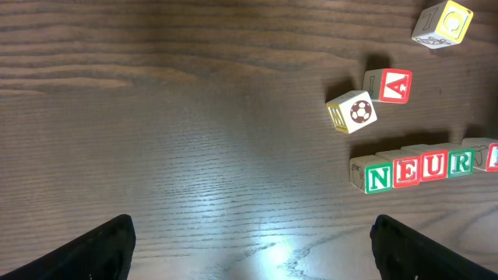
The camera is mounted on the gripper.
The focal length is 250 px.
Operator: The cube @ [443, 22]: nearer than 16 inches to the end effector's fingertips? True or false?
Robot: True.
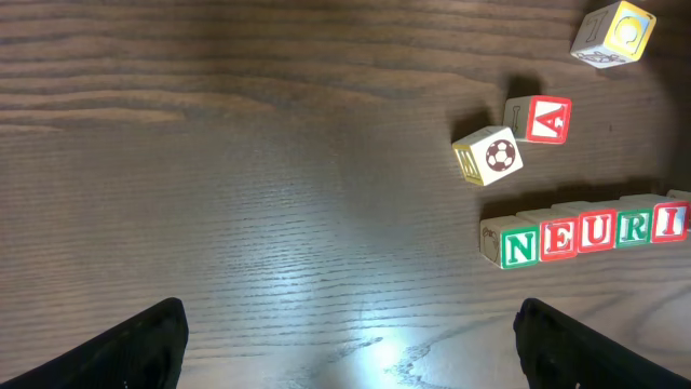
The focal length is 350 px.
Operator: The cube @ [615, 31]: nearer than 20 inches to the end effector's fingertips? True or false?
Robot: True.
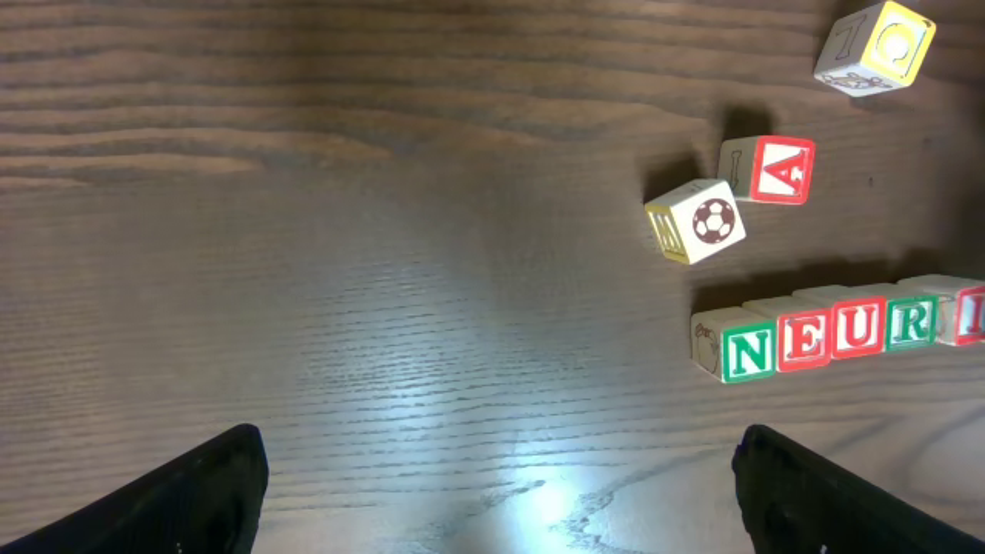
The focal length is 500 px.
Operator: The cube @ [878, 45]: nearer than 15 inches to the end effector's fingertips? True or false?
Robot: True.
